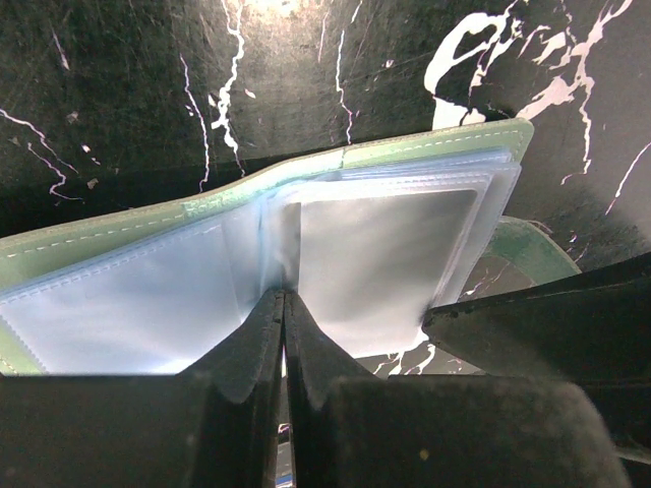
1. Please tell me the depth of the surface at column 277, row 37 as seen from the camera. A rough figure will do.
The camera is 0.09 metres from the surface at column 277, row 37.
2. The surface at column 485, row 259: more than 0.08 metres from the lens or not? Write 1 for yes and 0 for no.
1
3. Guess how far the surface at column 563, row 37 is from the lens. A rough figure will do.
Maybe 0.12 metres.
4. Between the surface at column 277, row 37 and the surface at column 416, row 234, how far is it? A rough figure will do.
My estimate is 0.07 metres.
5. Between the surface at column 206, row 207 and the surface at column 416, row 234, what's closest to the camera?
The closer one is the surface at column 206, row 207.
